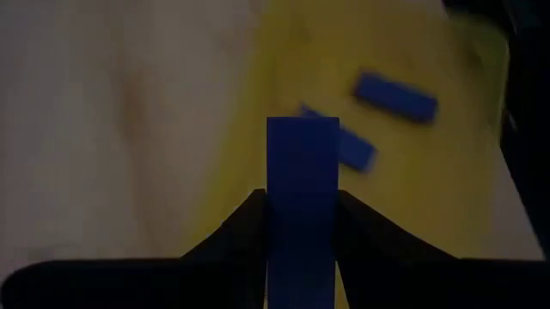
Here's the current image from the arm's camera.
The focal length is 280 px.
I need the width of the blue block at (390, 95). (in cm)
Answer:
2.7
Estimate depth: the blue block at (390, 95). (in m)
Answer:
0.251
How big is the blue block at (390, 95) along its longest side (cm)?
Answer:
7.5
